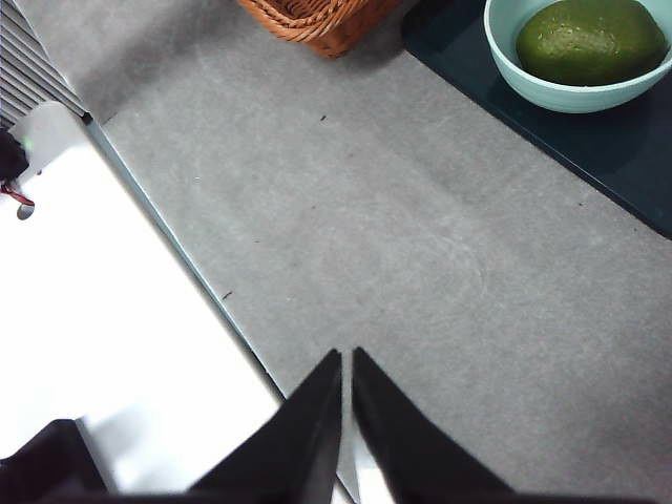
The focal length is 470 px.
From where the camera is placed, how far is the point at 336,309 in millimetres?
323

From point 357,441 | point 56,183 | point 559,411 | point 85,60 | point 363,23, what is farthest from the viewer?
point 85,60

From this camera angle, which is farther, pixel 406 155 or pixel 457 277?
pixel 406 155

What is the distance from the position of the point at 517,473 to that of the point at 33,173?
0.467 metres

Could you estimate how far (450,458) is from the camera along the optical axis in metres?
0.073

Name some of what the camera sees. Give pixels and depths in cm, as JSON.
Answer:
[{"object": "bowl", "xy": [572, 99], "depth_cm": 27.5}]

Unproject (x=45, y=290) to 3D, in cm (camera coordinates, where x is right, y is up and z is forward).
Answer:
(-24.7, -3.3, 39.4)

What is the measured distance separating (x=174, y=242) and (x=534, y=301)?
0.270 meters

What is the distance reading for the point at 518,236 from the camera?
1.007 feet

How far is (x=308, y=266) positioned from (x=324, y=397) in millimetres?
247

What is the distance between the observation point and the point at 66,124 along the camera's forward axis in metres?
0.451

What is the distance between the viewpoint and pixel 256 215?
1.195ft

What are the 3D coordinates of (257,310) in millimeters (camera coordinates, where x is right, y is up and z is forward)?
(-62, -43, 339)

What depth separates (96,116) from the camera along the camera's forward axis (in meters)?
0.445

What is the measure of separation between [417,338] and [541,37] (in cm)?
20.2

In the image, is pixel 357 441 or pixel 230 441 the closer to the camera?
pixel 357 441

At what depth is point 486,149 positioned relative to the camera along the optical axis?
33.2 cm

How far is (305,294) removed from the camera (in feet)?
1.093
